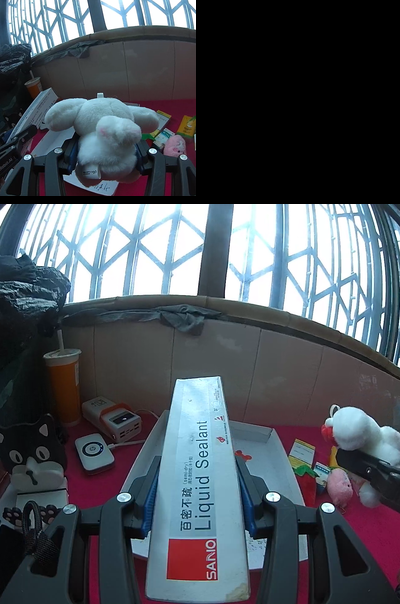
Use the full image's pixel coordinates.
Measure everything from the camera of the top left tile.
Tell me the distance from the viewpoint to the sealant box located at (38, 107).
Depth: 18.1 cm.
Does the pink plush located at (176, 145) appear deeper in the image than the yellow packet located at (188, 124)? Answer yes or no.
No.
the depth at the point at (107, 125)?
7.4 cm.
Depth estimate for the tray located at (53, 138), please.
33.2 cm.
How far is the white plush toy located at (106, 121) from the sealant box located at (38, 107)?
I'd say 15.5 cm.
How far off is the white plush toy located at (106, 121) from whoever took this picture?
Its depth is about 7.7 cm.
